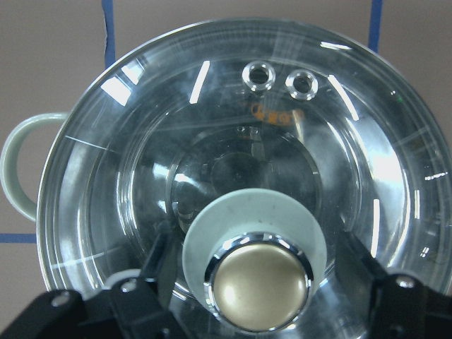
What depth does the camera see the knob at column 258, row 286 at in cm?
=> roughly 13.0 centimeters
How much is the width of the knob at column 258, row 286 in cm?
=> roughly 3.7 centimeters
